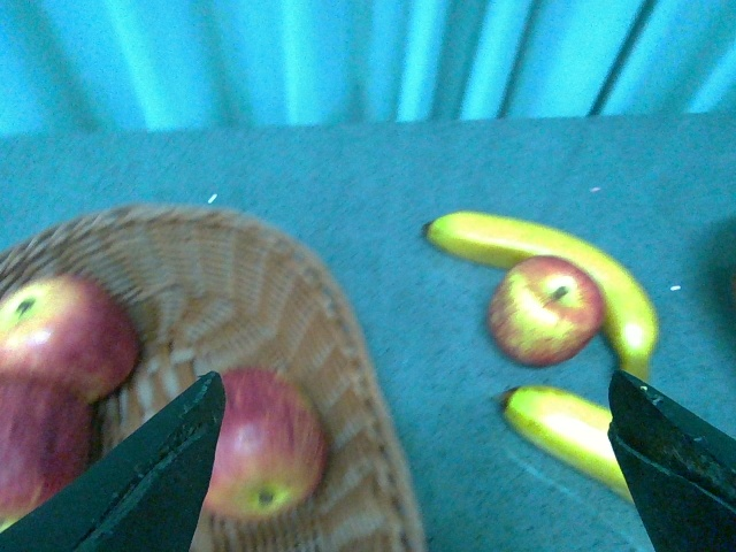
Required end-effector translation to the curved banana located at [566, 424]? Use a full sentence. The TCP reaches the curved banana located at [566, 424] after a tool-frame translation of 10.6 centimeters right, 13.3 centimeters down and 10.9 centimeters forward.
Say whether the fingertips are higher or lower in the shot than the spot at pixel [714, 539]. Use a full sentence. In the shot, the fingertips appear higher than the spot at pixel [714, 539].
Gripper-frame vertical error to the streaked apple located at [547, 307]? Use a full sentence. In gripper coordinates, the vertical correction needed to align with the streaked apple located at [547, 307] is 8.3 centimeters down.
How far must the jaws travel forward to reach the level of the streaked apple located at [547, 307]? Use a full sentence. The approach-axis offset between the TCP and the streaked apple located at [547, 307] is 15.7 centimeters.
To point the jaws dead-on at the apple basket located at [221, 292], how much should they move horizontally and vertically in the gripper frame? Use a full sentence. Aligning the claw with the apple basket located at [221, 292] in gripper coordinates takes 11.0 centimeters left and 9.6 centimeters down.
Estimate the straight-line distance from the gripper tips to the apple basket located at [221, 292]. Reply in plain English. Distance from the fingertips to the apple basket located at [221, 292]: 24.5 centimeters.
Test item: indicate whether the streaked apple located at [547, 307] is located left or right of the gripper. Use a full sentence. Relative to the gripper, the streaked apple located at [547, 307] is on the right.
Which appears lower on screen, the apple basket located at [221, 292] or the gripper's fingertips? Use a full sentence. The gripper's fingertips are lower in the image.
